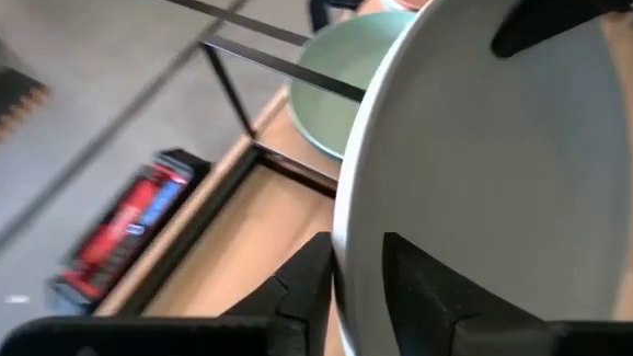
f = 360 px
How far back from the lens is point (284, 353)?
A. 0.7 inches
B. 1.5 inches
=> B.
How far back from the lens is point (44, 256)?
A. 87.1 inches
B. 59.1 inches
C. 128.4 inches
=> B.
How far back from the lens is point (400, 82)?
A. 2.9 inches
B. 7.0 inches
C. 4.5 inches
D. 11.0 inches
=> C.
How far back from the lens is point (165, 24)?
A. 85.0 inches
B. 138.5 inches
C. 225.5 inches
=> A.
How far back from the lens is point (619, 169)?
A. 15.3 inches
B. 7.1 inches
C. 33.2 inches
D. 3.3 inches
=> B.
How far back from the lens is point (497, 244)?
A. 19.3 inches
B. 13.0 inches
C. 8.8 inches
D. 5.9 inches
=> D.
